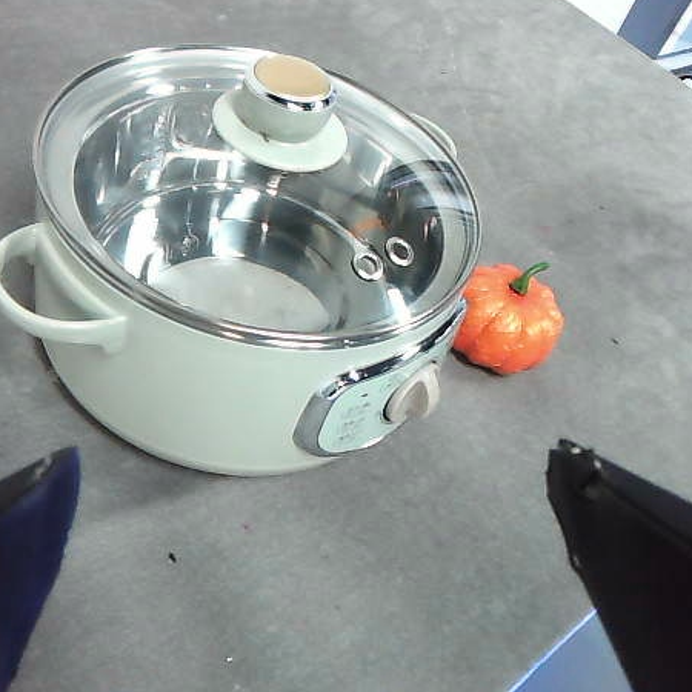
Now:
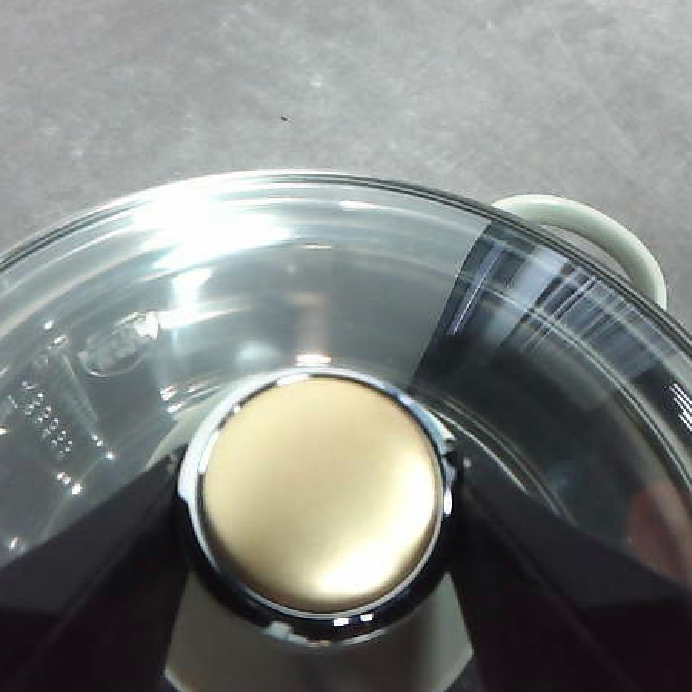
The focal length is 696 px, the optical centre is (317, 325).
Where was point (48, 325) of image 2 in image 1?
[169, 85]
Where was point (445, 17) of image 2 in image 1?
[398, 83]
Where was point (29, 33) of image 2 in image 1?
[136, 21]
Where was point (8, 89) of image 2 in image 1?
[117, 46]
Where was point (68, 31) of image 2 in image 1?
[161, 27]
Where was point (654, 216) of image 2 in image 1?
[494, 207]
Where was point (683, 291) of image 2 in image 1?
[499, 244]
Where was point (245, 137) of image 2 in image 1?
hidden
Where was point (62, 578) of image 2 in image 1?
on the gripper
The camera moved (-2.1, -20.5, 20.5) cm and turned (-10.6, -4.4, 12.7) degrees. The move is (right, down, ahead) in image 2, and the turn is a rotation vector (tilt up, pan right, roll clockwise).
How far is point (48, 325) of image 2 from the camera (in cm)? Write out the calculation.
Same point in image 1: (169, 85)
Lens distortion: small
With the camera's turn undone = (169, 85) rotated by (10.6, 4.4, -12.7) degrees = (147, -27)
Parallax in y = -27 - 325 = -352 px
Pixels from centre = -27 - 325 = -352 px
Depth = (focal length · move down - pixels from centre · move ahead) / parallax = (696 · (-20.5) - (-352) · 20.5) / (-352) = (-14268 - (-7216)) / (-352) = -7052 / (-352) = 20.0 cm
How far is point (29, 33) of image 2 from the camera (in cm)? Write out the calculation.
Same point in image 1: (136, 21)
Lens distortion: small
With the camera's turn undone = (136, 21) rotated by (10.6, 4.4, -12.7) degrees = (95, -90)
Parallax in y = -90 - 33 = -123 px
Pixels from centre = -90 - 325 = -415 px
Depth = (focal length · move down - pixels from centre · move ahead) / parallax = (696 · (-20.5) - (-415) · 20.5) / (-123) = (-14268 - (-8507.5)) / (-123) = -5760.5 / (-123) = 46.8 cm
